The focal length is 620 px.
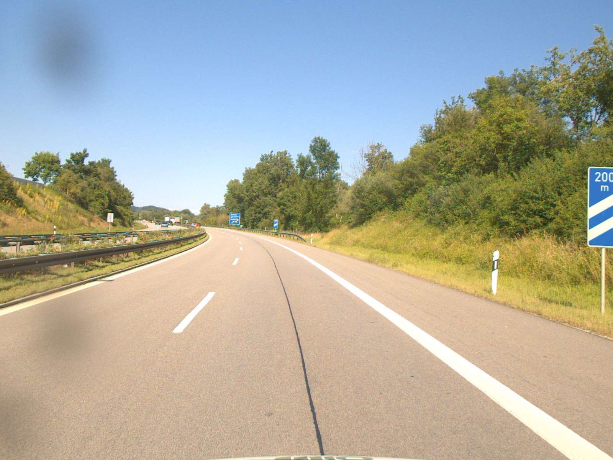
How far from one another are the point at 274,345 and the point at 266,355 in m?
0.71

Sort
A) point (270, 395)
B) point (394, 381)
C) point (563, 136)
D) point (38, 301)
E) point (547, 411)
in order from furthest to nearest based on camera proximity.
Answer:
1. point (563, 136)
2. point (38, 301)
3. point (394, 381)
4. point (270, 395)
5. point (547, 411)

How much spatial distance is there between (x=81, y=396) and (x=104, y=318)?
16.4 feet

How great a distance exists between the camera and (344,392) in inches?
227

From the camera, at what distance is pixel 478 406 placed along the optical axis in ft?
18.1

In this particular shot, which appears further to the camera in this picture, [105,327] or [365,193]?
[365,193]

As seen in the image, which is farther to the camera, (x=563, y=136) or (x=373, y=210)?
(x=373, y=210)

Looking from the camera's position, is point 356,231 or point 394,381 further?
point 356,231

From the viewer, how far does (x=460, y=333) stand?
30.1 ft

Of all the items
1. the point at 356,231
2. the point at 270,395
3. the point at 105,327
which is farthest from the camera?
the point at 356,231

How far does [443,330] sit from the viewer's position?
9480 mm

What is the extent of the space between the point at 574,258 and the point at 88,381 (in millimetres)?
16568

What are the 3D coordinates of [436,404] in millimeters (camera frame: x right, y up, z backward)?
(1163, -1486, -5569)

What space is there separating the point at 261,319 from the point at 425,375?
14.4ft

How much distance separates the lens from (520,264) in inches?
850

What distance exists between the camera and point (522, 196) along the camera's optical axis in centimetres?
2644

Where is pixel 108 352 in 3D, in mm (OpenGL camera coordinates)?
(-2470, -1455, -7681)

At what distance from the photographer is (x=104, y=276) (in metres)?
19.3

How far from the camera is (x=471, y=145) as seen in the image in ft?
132

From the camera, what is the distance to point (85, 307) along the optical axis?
39.5ft

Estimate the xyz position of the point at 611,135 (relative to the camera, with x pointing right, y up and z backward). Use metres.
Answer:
(12.04, 3.55, -24.74)

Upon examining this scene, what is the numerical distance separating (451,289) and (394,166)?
45.3 meters

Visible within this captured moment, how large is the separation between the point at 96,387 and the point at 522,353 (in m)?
5.03
